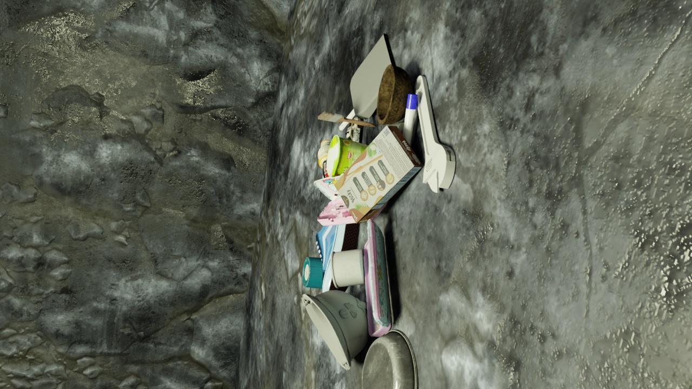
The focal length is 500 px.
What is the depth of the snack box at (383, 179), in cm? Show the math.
Endpoints: (408, 143), (345, 206)
Actual size ≈ 17.7 cm
Apparent size = √((408 - 345)² + (206 - 143)²) = 89 px
Distance = focal length · actual size / apparent size = 500 · 17.7 / 89 = 99.4 cm
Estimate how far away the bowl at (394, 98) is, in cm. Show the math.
Endpoints: (402, 68), (385, 124)
Actual size ≈ 12.0 cm
Apparent size = √((402 - 385)² + (124 - 68)²) = 59 px
Distance = focal length · actual size / apparent size = 500 · 12.0 / 59 = 101.7 cm
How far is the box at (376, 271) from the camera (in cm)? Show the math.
Endpoints: (371, 219), (381, 336)
Actual size ≈ 24.1 cm
Apparent size = √((381 - 371)² + (336 - 219)²) = 117 px
Distance = focal length · actual size / apparent size = 500 · 24.1 / 117 = 103.0 cm
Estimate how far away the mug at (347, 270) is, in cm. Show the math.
Endpoints: (347, 250), (347, 286)
Actual size ≈ 8.4 cm
Apparent size = 286 - 250 = 36 px
Distance = focal length · actual size / apparent size = 500 · 8.4 / 36 = 116.7 cm
